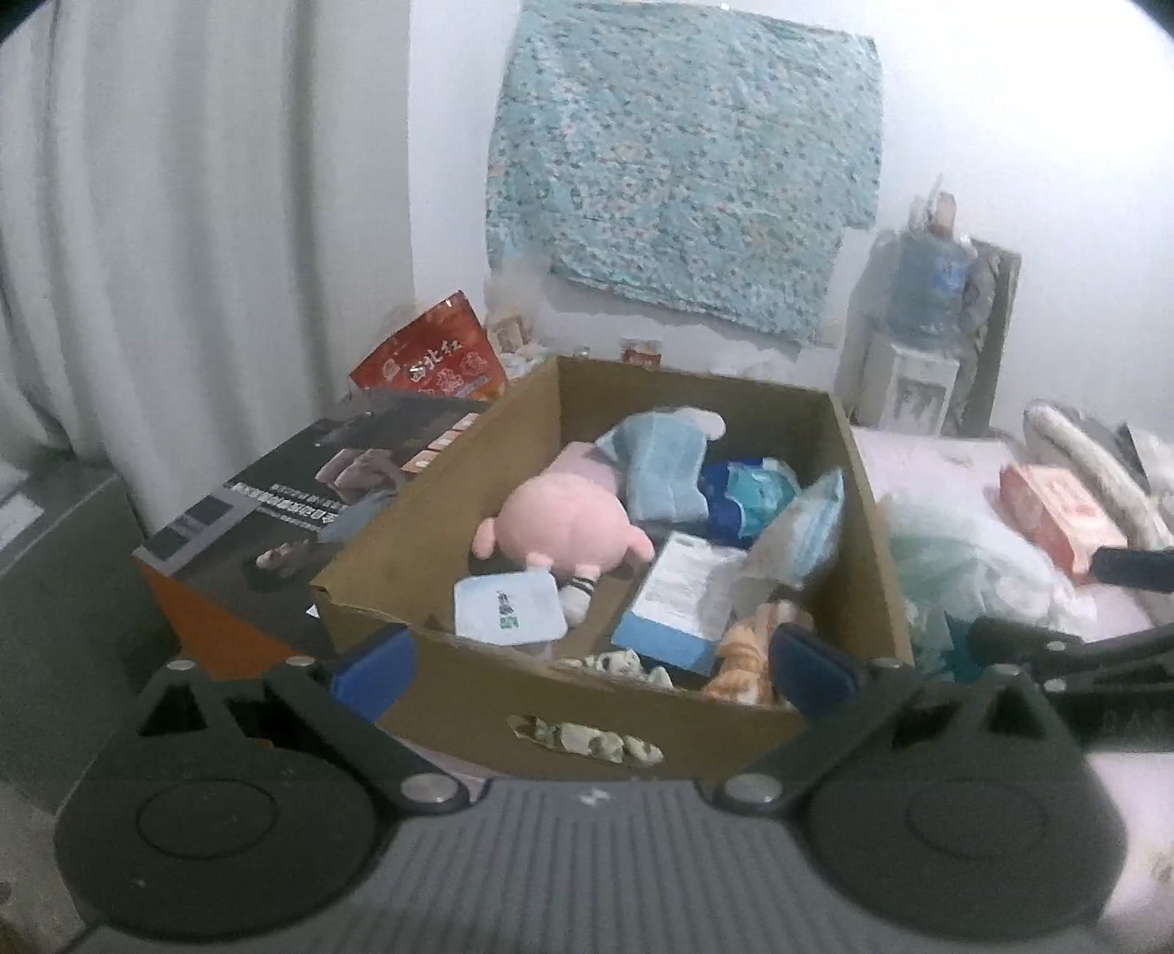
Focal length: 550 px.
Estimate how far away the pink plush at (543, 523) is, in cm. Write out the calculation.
Physical size ≈ 9.1 cm
Edges: (512, 492), (597, 579)
Size in the image = √((597 - 512)² + (579 - 492)²) = 122 px
Depth = focal length × physical size / size in the image = 550 × 9.1 / 122 = 41.0 cm
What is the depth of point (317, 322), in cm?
147.8
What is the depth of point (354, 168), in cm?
125.7
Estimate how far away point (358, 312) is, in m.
1.50
